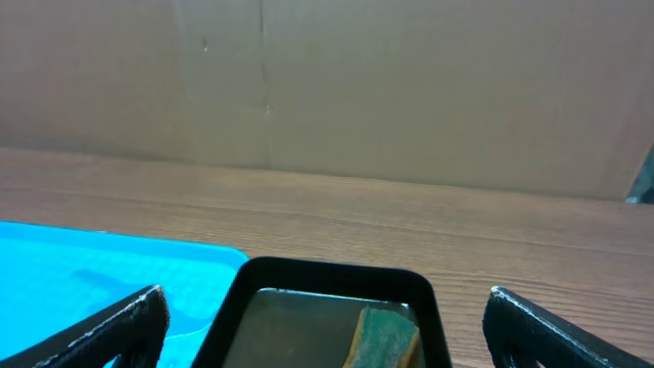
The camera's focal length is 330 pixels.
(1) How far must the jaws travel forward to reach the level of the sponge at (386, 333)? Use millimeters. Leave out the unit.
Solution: 124
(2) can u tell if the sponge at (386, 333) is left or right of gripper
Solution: right
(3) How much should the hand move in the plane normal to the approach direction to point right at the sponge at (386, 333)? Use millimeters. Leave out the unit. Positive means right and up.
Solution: [51, -154]
